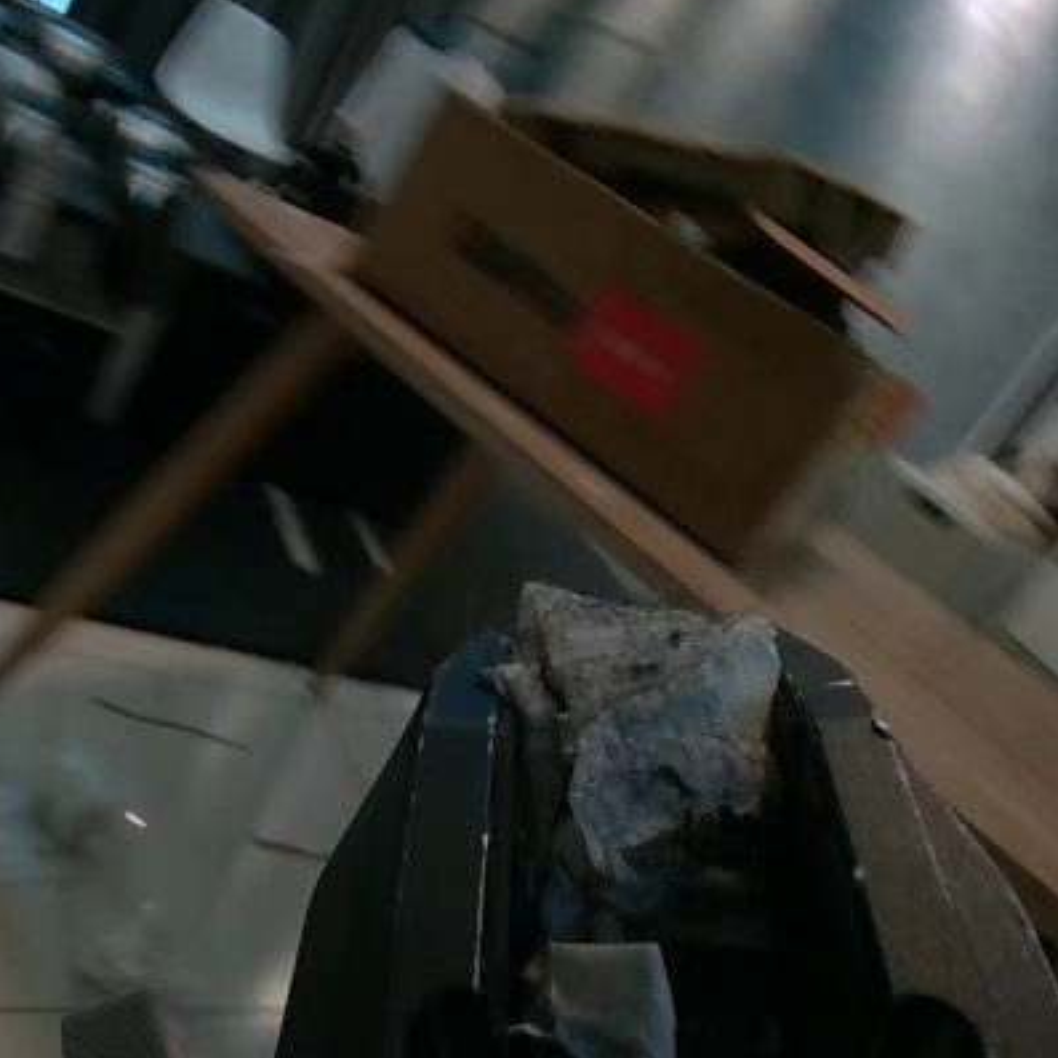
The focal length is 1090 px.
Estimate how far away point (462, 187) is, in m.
0.956
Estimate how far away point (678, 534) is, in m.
0.879
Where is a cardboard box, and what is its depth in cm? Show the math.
Position in the image: (659, 358)
Edges: (443, 107), (860, 425)
Size in pixels = √((860 − 443)² + (425 − 107)²) = 524 px
Physical size ≈ 45.7 cm
Distance from the camera = focal length × physical size ÷ size in pixels = 1090 × 45.7 ÷ 524 = 95.1 cm
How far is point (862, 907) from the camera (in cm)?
6.9
